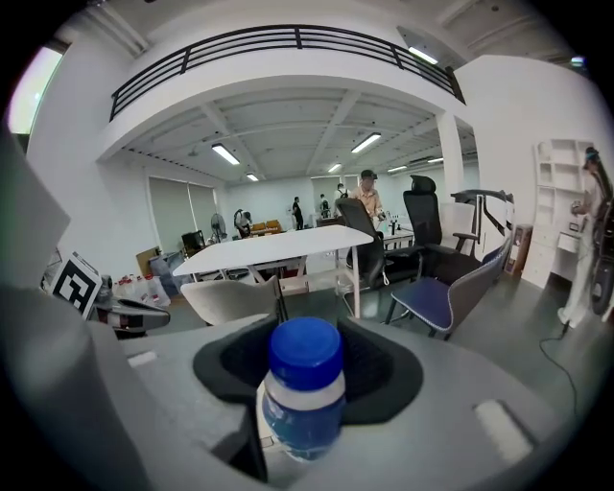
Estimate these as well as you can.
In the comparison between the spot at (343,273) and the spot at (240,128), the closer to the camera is the spot at (343,273).
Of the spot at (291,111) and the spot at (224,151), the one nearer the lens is the spot at (291,111).
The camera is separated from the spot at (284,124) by 2.2 meters.
